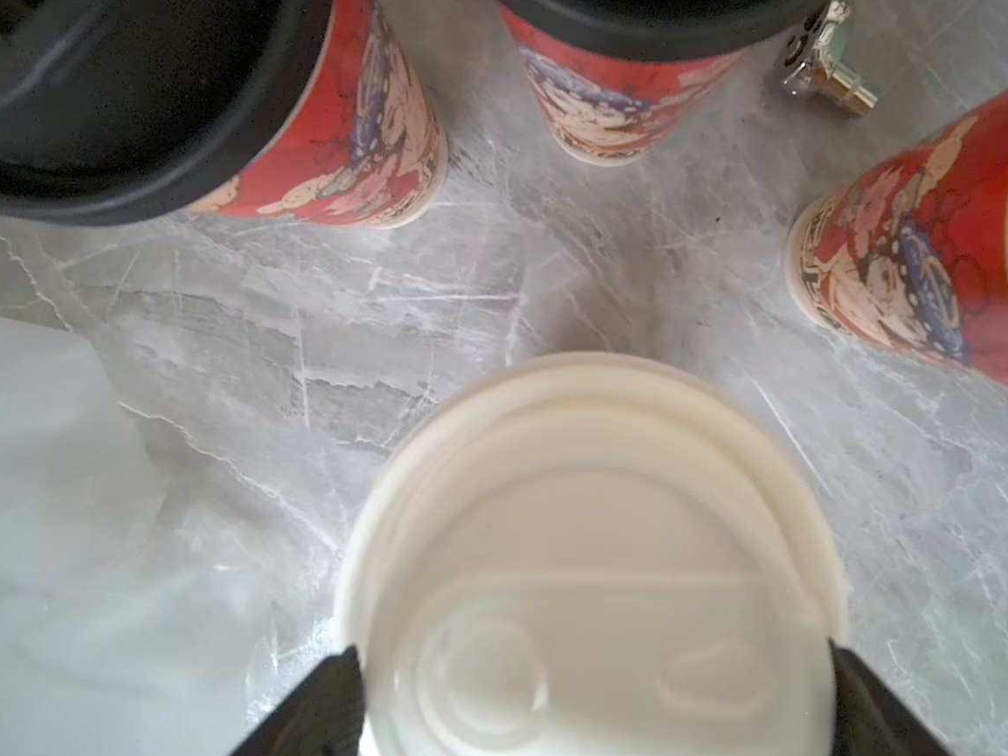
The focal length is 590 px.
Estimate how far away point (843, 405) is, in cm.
27.1
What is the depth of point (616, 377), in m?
0.099
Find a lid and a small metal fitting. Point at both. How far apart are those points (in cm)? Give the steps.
Lid: pixel (591, 649), depth ~ 8.8 cm
Small metal fitting: pixel (823, 65), depth ~ 23.6 cm
Difference in the image plane ~ 17.8 cm
Depth difference = 23.6 - 8.8 = 14.8 cm
Straight-line distance = sqrt(difference in the image plane**2 + depth difference**2) = sqrt(17.8**2 + 14.8**2) = 23.1 cm
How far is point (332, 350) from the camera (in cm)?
26.7
